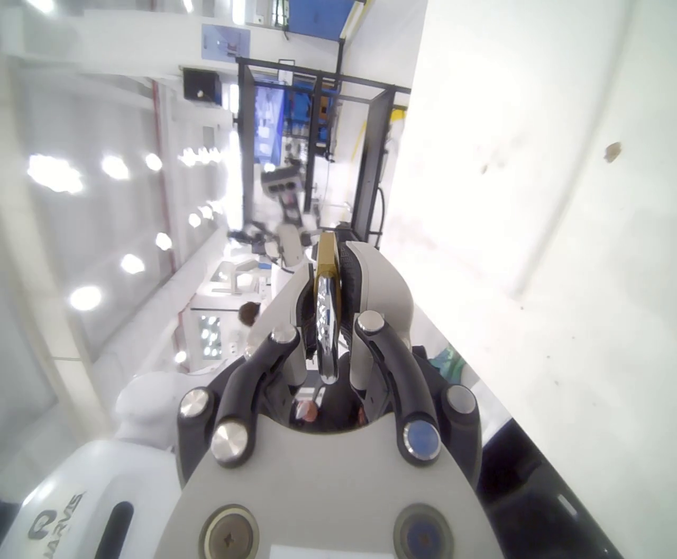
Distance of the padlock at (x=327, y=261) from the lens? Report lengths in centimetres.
11
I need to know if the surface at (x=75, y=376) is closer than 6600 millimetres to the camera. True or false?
True
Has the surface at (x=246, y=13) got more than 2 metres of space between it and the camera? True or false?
True
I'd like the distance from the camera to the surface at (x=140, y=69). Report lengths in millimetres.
3258
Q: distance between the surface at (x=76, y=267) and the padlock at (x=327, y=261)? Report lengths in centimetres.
440
